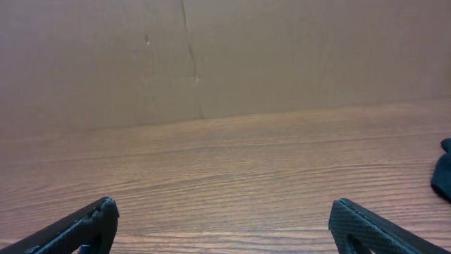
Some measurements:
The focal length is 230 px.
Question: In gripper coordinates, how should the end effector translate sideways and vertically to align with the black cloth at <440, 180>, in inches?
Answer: Shift 12.1 in right and 5.3 in down.

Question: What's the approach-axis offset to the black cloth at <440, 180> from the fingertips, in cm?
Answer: 19.1 cm or so.

